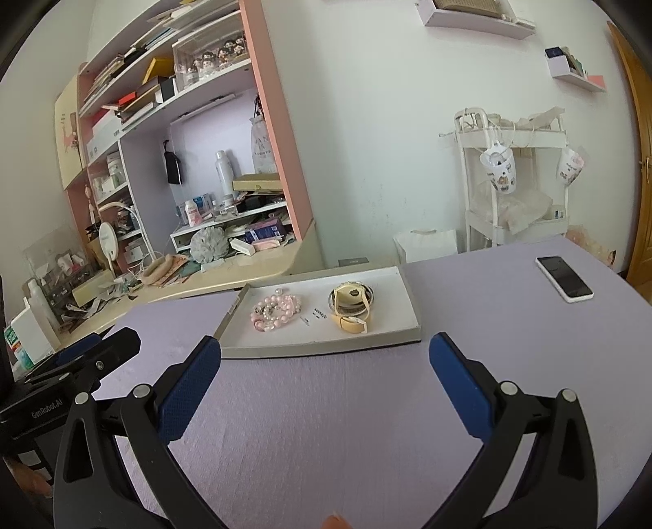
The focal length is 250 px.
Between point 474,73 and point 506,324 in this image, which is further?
point 474,73

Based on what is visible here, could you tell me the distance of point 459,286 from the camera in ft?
1.21

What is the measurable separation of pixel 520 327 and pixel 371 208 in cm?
74.5

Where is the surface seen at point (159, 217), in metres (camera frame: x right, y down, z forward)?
(-0.684, -0.193, 0.857)

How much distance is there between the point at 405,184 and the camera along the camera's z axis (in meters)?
0.87

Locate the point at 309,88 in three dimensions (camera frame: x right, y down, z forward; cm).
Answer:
(-5.6, -62.8, 73.8)

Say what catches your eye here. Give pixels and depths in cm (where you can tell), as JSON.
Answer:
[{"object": "card", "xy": [320, 313], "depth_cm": 39.2}, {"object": "shallow grey tray", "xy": [326, 348], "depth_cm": 29.9}, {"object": "white phone", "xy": [563, 279]}, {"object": "yellow-strapped watch", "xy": [351, 303], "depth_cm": 38.3}]

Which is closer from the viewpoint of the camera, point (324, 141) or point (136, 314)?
point (136, 314)

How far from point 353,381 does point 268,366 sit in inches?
4.57

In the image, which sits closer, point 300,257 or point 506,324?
point 506,324

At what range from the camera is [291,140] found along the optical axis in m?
0.79

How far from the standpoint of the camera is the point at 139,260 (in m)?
0.89

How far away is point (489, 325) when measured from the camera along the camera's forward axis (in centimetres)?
27.5

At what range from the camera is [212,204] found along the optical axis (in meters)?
0.93

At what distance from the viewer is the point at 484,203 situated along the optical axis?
0.68m

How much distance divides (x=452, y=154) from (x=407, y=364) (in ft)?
2.73

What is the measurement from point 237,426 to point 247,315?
0.22m

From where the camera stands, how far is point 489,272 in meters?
0.38
